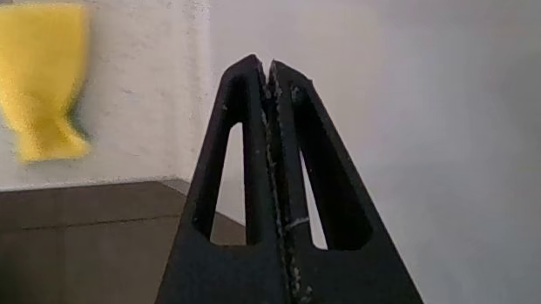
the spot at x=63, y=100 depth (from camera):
33.1 cm
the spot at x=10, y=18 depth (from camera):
32.6 cm
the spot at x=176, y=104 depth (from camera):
35.1 cm
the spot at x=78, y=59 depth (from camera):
33.5 cm
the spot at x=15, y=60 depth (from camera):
32.2 cm
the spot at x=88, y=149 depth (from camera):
33.7 cm
